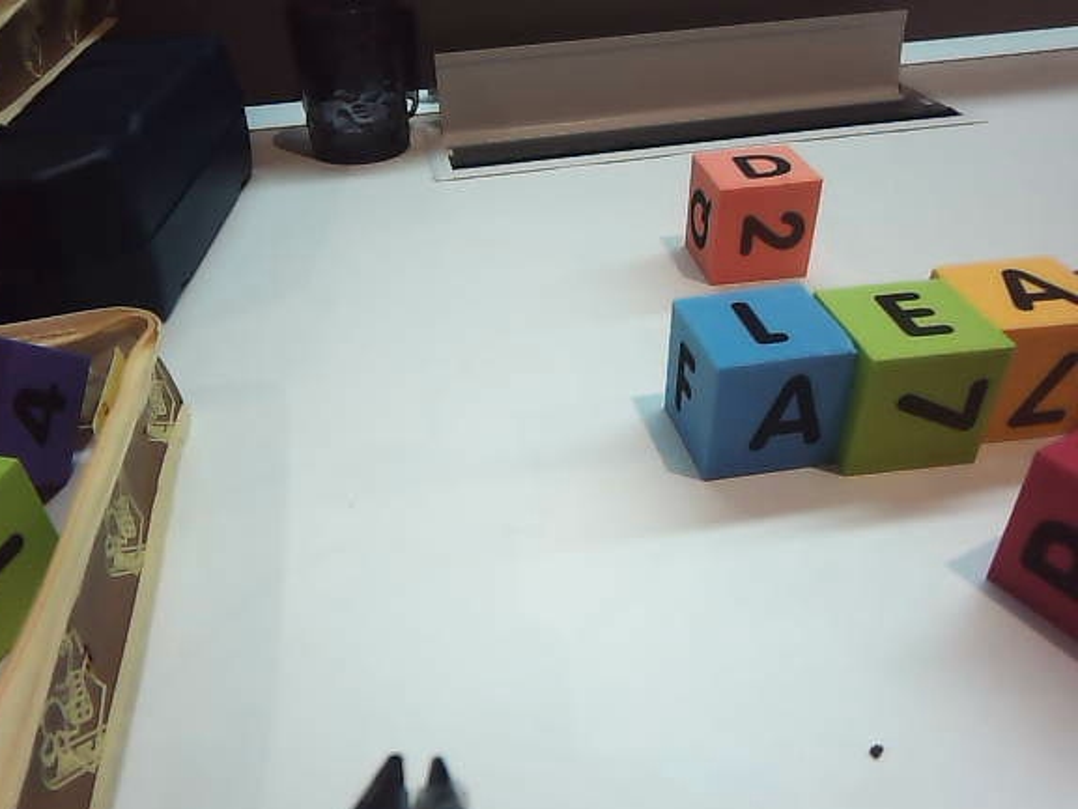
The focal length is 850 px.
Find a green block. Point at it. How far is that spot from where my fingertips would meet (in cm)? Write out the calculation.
Where the fingertips would meet: at (413, 790), depth ≈ 9.5 cm
Green block: at (914, 370), depth ≈ 28.6 cm
Ahead = object depth - fingertip depth = 28.6 - 9.5 = 19.1 cm
Right of the fingertips ≈ 15.0 cm
Down from the fingertips ≈ -6.5 cm
Distance = sqrt(ahead^2 + right^2 + down^2) = sqrt(19.1^2 + 15.0^2 + (-6.5)^2) = 25.1 cm
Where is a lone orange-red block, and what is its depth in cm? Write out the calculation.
Location: (755, 213)
Edges: (688, 215), (817, 215)
Apparent size = 817 - 688 = 129 px
True size ≈ 6.4 cm
Distance = focal length * true size / apparent size = 850 * 6.4 / 129 = 42.2 cm
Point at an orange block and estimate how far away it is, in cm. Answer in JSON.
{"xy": [1032, 337], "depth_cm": 29.5}
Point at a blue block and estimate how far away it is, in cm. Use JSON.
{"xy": [761, 380], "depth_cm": 29.0}
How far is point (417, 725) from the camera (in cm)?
24.0
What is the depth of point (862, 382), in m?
0.290
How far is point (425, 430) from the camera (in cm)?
35.2
